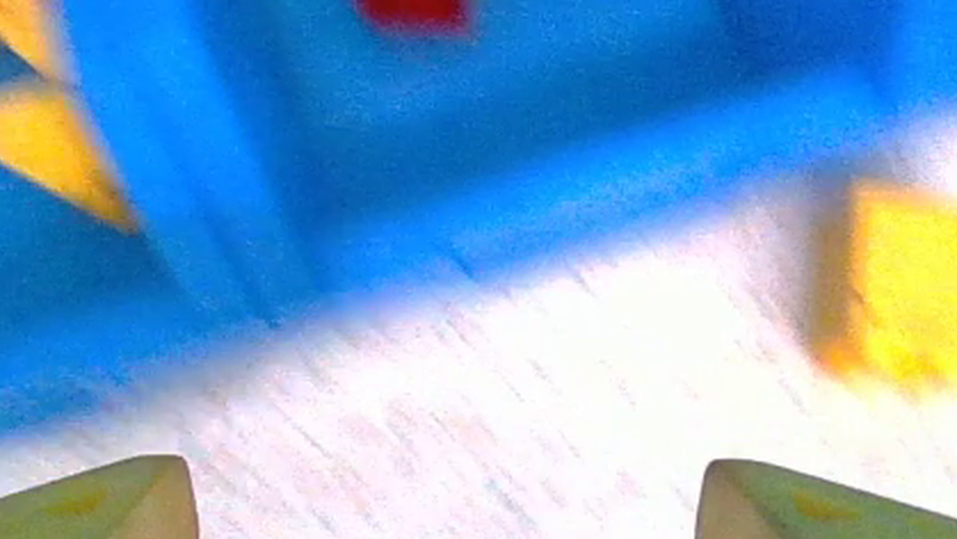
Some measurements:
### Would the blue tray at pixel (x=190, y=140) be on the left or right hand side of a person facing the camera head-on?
Right.

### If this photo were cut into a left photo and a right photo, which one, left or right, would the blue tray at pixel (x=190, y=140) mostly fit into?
Left.

